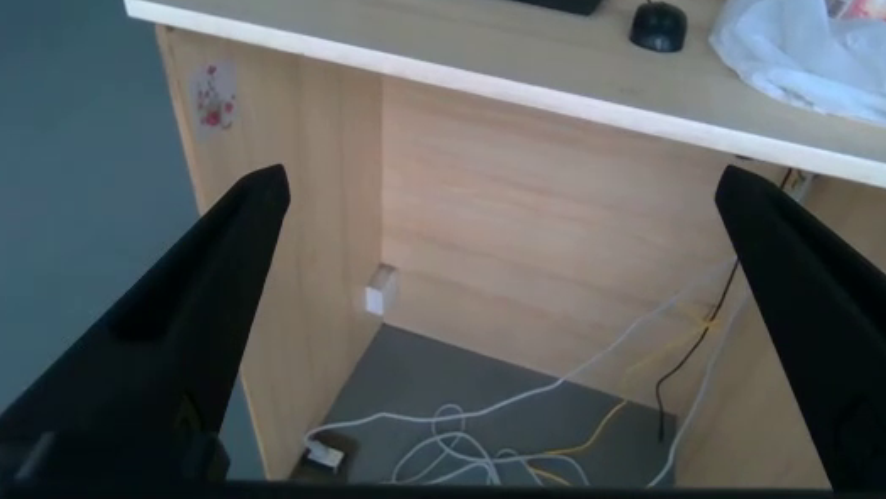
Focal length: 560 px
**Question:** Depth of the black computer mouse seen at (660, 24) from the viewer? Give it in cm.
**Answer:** Seen from the camera, the black computer mouse seen at (660, 24) lies at a depth of 53.4 centimeters.

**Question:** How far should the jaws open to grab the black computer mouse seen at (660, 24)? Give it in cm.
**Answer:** The true width of the black computer mouse seen at (660, 24) is 4.9 centimeters.

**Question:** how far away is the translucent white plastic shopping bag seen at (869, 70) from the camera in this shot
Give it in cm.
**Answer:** The estimated depth of the translucent white plastic shopping bag seen at (869, 70) from the camera is 41.8 centimeters.

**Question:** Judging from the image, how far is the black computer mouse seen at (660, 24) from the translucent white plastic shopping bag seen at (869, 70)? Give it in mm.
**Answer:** The distance from the black computer mouse seen at (660, 24) to the translucent white plastic shopping bag seen at (869, 70) is 180 millimeters.

